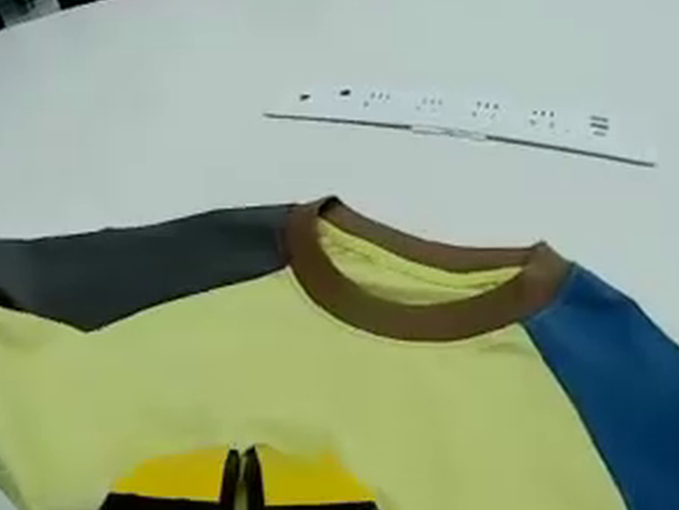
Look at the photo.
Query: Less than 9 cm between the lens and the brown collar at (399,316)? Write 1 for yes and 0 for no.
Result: 0
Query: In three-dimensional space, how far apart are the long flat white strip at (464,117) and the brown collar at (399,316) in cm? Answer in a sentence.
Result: The long flat white strip at (464,117) and the brown collar at (399,316) are 18.0 cm apart.
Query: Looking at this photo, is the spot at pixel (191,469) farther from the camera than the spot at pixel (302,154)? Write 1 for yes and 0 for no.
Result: 0
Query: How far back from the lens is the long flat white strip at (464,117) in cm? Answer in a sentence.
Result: The range from the camera to the long flat white strip at (464,117) is 33.0 cm.
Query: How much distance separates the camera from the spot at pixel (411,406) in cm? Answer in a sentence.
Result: The photo places the spot at pixel (411,406) at a depth of 18.2 cm.
